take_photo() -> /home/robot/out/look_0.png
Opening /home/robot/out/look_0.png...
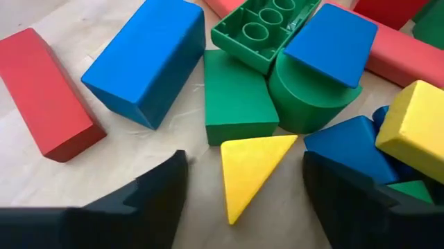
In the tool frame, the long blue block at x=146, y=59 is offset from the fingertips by 0.043 meters to the left, 0.050 meters up and 0.003 meters forward.
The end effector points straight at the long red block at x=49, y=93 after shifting 0.092 meters to the left and 0.034 meters up.
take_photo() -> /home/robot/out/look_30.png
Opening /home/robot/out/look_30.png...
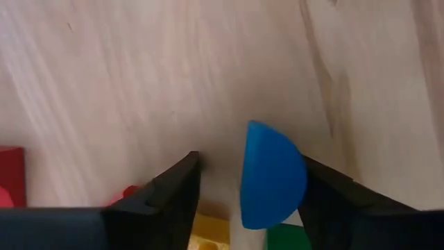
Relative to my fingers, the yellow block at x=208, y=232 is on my left.
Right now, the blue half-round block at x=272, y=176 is 0.031 meters from the gripper tips.
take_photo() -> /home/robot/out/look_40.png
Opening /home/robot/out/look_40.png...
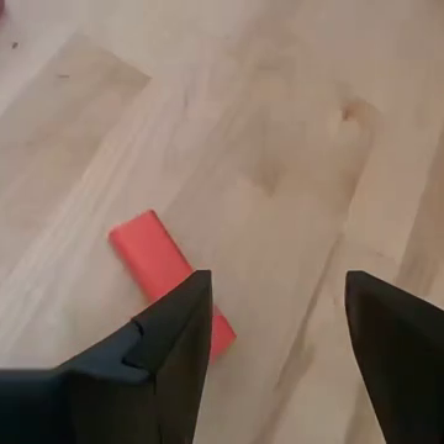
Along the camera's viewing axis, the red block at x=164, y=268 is 0.192 meters out.
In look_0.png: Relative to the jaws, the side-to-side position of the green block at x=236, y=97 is 0.005 meters to the left.
